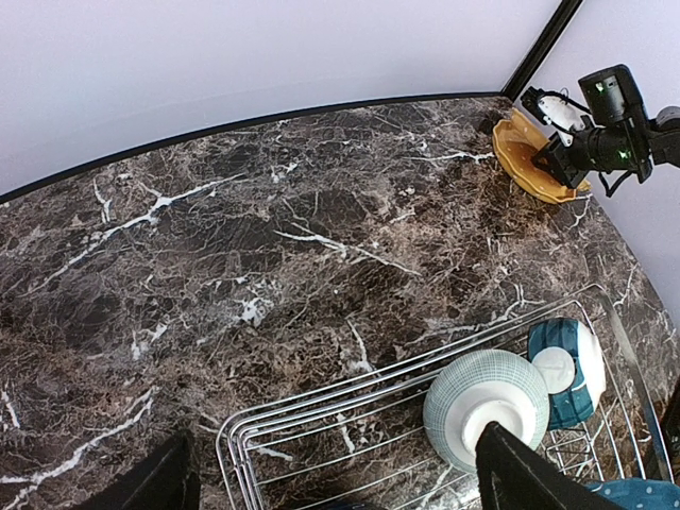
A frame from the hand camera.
Can you tell if pixel (406, 291) is more than 90cm away from the camera?
A: No
B: Yes

A

Depth-wise, pixel (448, 426) or pixel (473, 310): which comes first?
A: pixel (473, 310)
B: pixel (448, 426)

B

Is the camera closer to pixel (430, 401) than to pixel (204, 36)?
A: Yes
B: No

A

